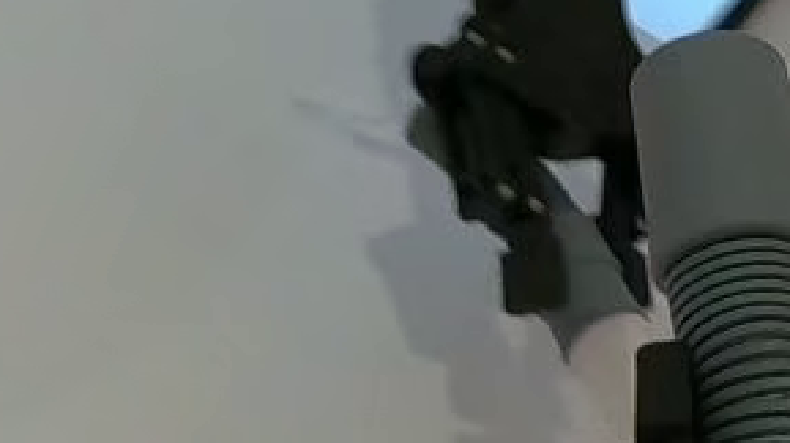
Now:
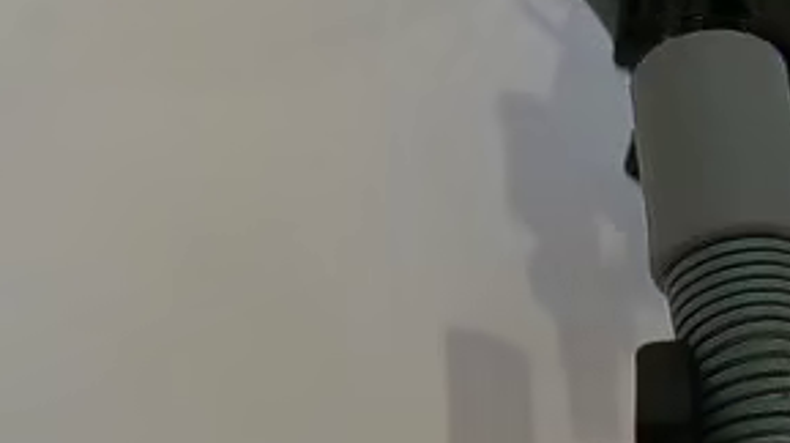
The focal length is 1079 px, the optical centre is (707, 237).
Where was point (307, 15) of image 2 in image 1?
[150, 244]
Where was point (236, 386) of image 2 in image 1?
out of view
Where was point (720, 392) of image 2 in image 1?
on the gripper
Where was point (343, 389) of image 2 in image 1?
out of view
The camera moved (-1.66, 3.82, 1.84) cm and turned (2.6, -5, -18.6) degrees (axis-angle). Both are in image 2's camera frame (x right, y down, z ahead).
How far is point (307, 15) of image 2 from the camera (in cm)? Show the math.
Match in image 1: (150, 244)
Lens distortion: small
With the camera's turn undone = (150, 244) rotated by (-2.6, 5, 18.6) degrees = (282, 135)
Shift in y = 135 - 15 = 120 px
Pixels from centre = 135 - 237 = -102 px
Depth = (focal length · move down - pixels from centre · move ahead) / shift = (1079 · 3.82 - (-102) · 1.84) / 120 = (4121.78 - (-187.68)) / 120 = 4309.46 / 120 = 35.9 cm
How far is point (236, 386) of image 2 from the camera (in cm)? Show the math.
Match in image 1: out of view, so can't triangulate
Depth ≈ 27.4 cm
